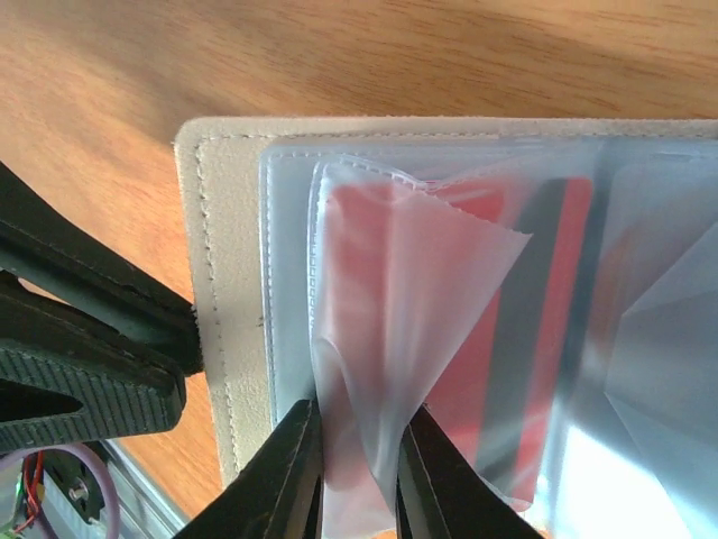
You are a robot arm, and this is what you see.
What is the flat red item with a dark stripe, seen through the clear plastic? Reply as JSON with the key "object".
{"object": "card"}

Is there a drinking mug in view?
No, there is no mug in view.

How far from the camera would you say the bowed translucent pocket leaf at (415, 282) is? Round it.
About 8 centimeters

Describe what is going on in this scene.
Black gripper fingers are pinching a clear plastic leaf of a card holder with a beige stitched border. A red card with a dark stripe shows through the plastic. The holder lies on a wood-grain surface.

